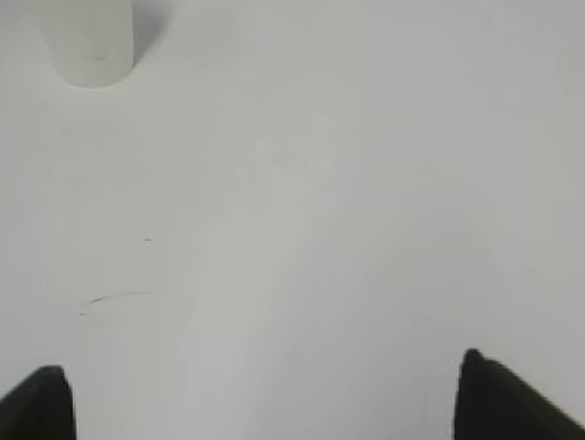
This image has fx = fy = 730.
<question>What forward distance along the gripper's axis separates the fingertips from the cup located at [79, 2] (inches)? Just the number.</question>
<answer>13.6</answer>
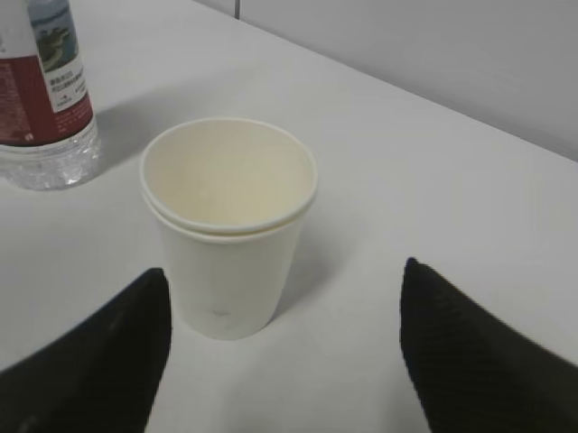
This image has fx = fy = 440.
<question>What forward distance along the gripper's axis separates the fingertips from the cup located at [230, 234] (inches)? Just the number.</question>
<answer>1.6</answer>
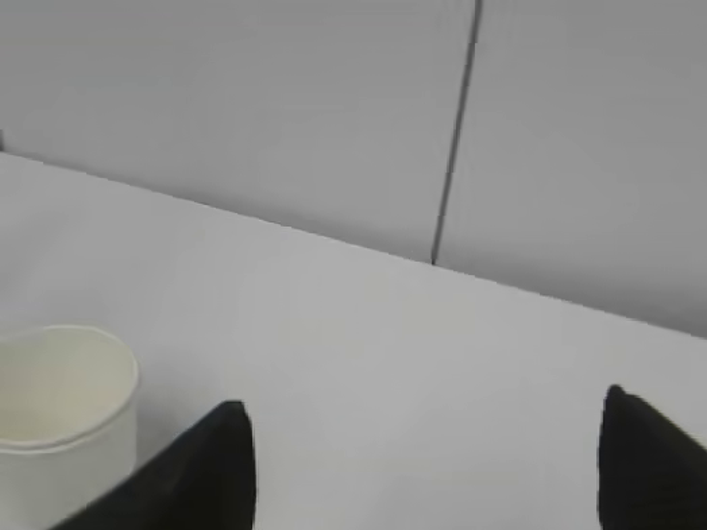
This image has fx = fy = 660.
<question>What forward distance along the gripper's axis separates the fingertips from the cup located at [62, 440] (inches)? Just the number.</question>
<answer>5.1</answer>
